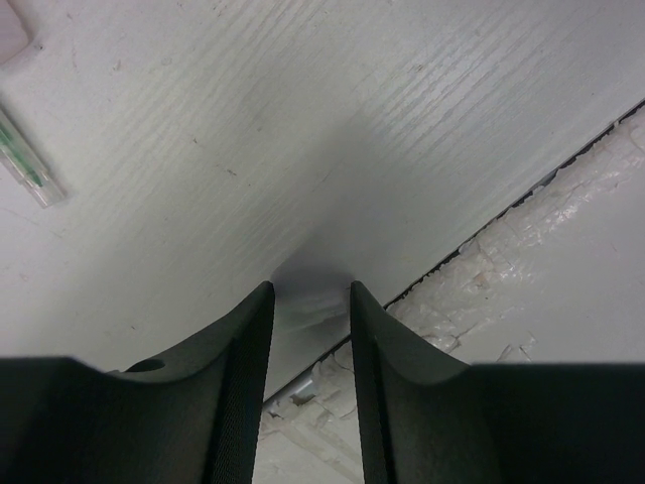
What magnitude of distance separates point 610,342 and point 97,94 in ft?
0.673

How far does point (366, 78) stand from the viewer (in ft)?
0.401

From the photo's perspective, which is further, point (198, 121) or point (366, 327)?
point (198, 121)

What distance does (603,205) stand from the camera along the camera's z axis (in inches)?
5.17

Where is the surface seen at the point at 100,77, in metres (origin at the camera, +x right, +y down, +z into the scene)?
(-0.072, -0.053, 0.123)

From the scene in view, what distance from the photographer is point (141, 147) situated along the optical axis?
0.431ft

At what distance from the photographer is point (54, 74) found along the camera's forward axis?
123 millimetres

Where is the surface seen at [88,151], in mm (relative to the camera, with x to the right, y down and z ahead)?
(-82, -32, 132)

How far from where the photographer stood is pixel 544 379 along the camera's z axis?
0.034 metres

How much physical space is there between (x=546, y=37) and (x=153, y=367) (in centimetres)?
13.8

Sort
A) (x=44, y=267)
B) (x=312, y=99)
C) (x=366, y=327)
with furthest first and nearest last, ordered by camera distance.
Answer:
(x=44, y=267)
(x=312, y=99)
(x=366, y=327)

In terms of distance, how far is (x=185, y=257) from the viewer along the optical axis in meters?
0.146

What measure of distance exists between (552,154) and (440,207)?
0.040 meters

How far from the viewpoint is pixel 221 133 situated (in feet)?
0.424

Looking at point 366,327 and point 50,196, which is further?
point 50,196

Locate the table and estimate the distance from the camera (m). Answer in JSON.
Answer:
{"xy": [455, 121], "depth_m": 0.127}

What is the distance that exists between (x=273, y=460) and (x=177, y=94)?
0.518 ft

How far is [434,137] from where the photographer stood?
12.9 centimetres
